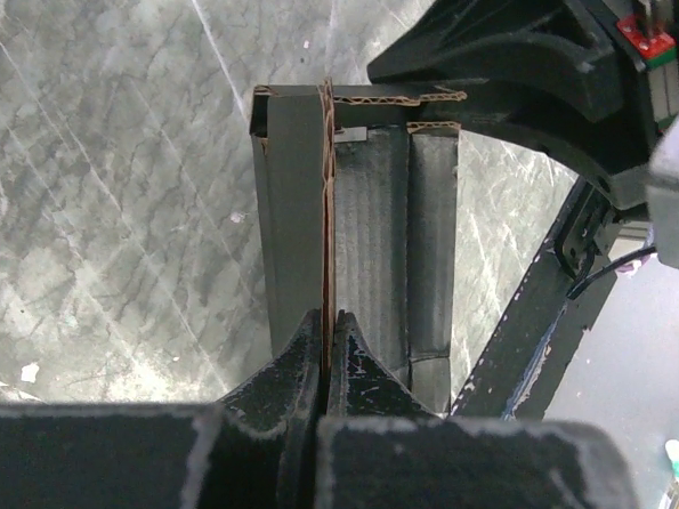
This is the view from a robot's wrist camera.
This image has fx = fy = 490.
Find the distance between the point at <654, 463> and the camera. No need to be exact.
61 cm from the camera.
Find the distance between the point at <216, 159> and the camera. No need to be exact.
24 cm from the camera.
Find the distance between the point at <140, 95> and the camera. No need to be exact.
22 cm from the camera.
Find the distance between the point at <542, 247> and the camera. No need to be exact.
41 cm from the camera.
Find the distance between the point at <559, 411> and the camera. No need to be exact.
45 cm from the camera.
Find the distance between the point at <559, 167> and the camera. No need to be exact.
41 cm from the camera.
